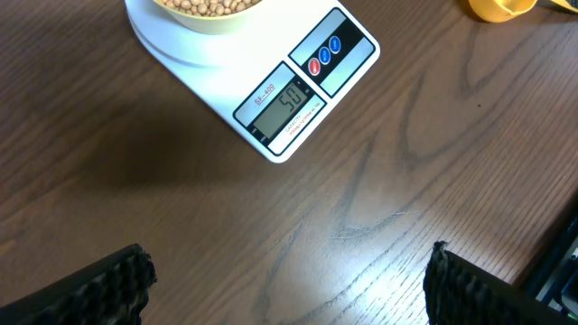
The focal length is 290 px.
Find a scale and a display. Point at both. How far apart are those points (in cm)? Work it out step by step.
Scale: at (274, 72), depth ≈ 26.0 cm
Display: at (287, 103), depth ≈ 26.2 cm
Offset across the image ≈ 2.9 cm
Depth offset = 26.2 - 26.0 = 0.2 cm
Distance = sqrt(offset across the image^2 + depth offset^2) = sqrt(2.9^2 + 0.2^2) = 2.9 cm
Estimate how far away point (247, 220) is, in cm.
26.8
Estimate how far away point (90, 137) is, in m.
0.263
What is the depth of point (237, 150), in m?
0.273
